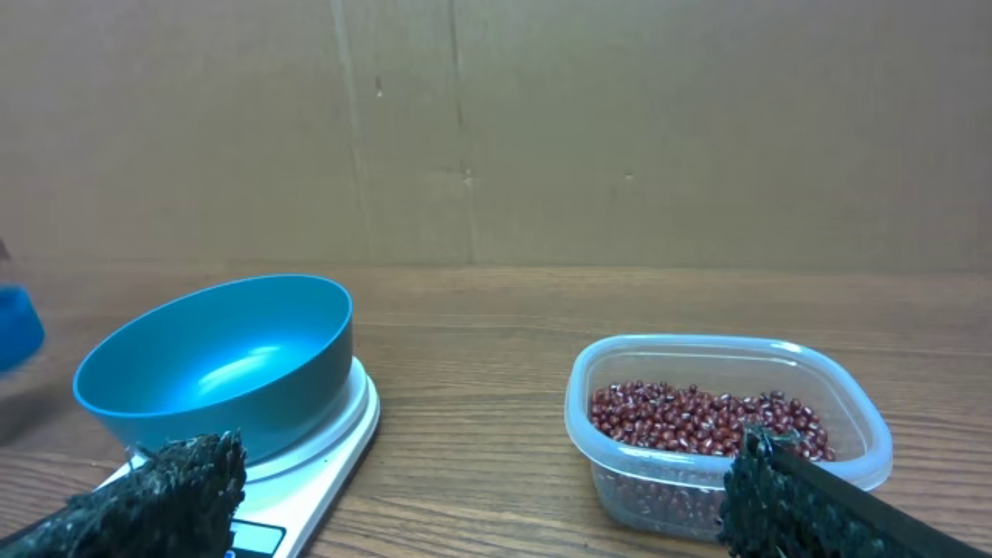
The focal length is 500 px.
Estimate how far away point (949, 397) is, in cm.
36.8
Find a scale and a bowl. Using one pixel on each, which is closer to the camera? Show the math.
Scale: at (295, 482), depth ~ 31.4 cm
Bowl: at (228, 361), depth ~ 39.5 cm
Comparison: 31.4 < 39.5
Closer to the camera: scale
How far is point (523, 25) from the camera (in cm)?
53.7
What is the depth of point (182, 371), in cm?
37.4
